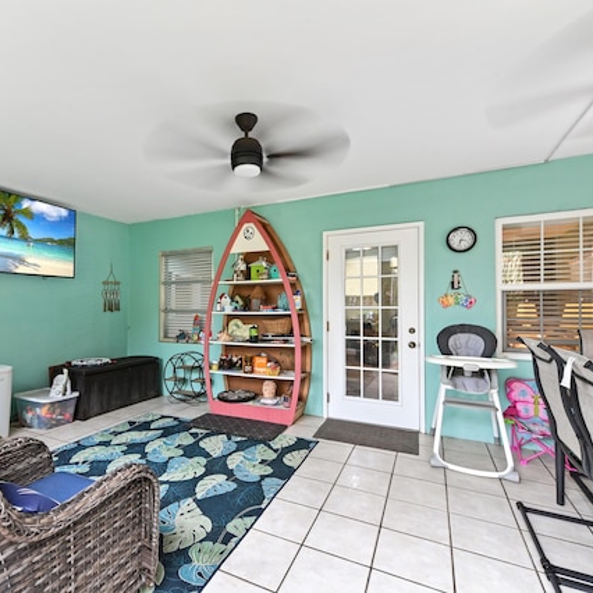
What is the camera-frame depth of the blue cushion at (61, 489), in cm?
168.8
